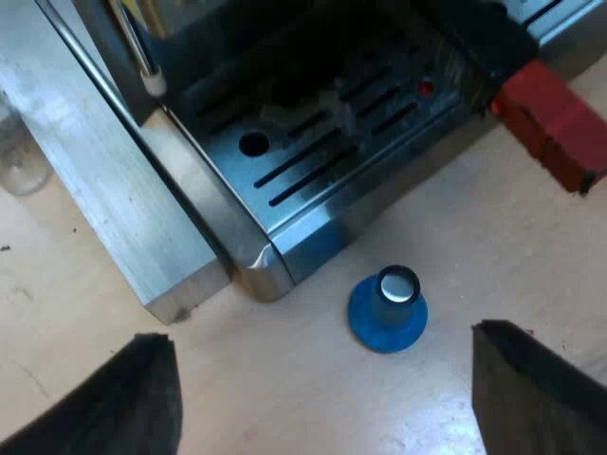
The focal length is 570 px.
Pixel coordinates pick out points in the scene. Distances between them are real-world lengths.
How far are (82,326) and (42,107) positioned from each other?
0.145m

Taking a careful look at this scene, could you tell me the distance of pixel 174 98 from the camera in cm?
36.8

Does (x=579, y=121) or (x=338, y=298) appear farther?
(x=338, y=298)

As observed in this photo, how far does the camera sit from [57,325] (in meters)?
0.379

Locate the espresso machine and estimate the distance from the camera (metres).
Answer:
(285, 114), 0.363 metres

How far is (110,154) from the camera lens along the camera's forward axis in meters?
0.363

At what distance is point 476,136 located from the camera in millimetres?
404

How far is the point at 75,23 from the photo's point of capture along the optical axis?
1.287 feet

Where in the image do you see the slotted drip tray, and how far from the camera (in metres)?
(322,166), 0.351 metres

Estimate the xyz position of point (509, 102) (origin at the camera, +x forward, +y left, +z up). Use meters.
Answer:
(0.206, -0.071, 0.050)

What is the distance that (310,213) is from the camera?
1.119 ft

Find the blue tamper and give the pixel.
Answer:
(387, 310)

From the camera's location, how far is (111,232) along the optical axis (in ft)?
1.132

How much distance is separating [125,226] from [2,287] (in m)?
0.112

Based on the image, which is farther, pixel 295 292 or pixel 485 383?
pixel 295 292

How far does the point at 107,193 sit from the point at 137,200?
0.019 metres

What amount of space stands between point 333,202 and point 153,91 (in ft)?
0.408

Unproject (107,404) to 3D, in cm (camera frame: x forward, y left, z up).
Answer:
(8.7, 3.1, -2.4)

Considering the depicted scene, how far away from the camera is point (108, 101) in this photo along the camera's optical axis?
381mm

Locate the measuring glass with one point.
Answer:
(17, 156)

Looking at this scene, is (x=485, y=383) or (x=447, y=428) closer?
(x=485, y=383)

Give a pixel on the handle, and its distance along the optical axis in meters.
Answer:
(555,133), 0.198 meters

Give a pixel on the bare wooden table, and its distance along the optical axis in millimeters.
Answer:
(493, 246), 390 millimeters
